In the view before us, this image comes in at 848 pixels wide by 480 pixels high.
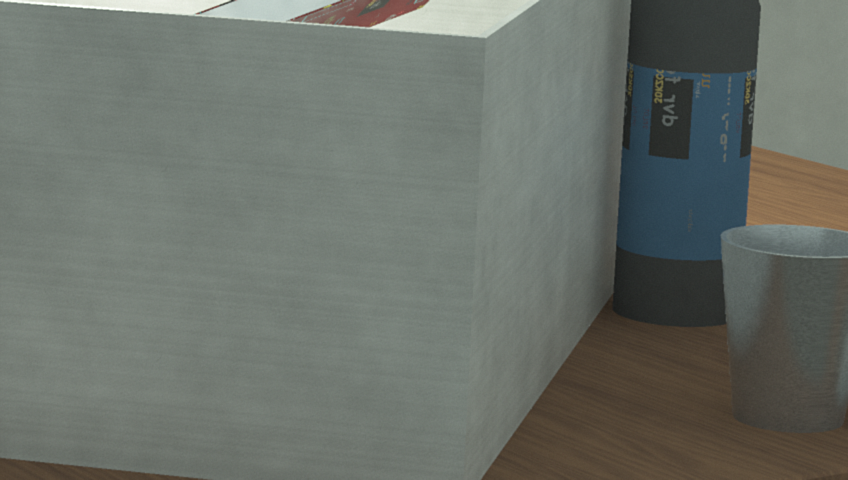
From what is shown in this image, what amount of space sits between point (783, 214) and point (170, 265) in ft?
2.67

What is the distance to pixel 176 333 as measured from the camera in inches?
59.19

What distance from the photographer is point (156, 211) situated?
1.49 meters

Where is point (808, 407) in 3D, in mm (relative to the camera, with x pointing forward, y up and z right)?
(1644, -86, 198)

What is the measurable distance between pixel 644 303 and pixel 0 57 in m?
0.52

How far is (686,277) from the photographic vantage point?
186.6 cm

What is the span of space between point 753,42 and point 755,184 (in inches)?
18.97

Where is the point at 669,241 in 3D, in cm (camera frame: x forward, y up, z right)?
(186.3, -0.1, 14.3)

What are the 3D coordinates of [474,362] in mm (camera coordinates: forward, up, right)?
(1490, -57, 24)

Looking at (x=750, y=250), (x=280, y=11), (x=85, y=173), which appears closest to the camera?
(x=85, y=173)

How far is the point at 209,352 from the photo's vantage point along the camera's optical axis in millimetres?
1502

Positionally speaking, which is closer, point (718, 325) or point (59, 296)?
point (59, 296)

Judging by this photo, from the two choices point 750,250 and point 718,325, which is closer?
point 750,250

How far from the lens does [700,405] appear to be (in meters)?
1.69

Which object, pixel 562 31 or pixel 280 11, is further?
pixel 280 11

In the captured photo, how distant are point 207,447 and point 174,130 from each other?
15.2cm

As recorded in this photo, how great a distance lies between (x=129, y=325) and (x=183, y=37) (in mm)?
140

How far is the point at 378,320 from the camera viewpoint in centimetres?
148.2

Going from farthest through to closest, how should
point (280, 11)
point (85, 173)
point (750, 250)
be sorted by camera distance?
point (280, 11) → point (750, 250) → point (85, 173)

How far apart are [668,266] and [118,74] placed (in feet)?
1.59

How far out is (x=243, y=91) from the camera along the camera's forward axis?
147.4 cm

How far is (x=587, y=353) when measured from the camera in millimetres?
1796

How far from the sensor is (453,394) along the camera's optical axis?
4.860ft
